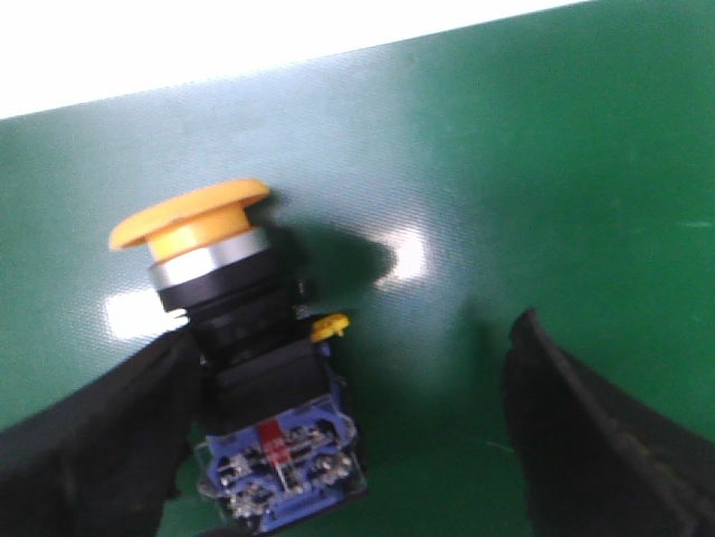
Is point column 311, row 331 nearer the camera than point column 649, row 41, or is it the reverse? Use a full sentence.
Of point column 311, row 331 and point column 649, row 41, nearest the camera position is point column 311, row 331.

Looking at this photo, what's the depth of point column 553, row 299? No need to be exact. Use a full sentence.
The distance from the camera to point column 553, row 299 comes out to 6 in.

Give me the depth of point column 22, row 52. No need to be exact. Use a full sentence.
Seen from the camera, point column 22, row 52 lies at a depth of 6 in.

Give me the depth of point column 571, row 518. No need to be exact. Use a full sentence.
The depth of point column 571, row 518 is 3 in.

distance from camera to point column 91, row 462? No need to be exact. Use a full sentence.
Point column 91, row 462 is at a depth of 3 in.

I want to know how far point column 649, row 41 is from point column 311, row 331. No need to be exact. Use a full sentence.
A string stretched from point column 649, row 41 to point column 311, row 331 would measure 5 in.

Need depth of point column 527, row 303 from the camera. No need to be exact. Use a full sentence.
The distance from the camera to point column 527, row 303 comes out to 6 in.

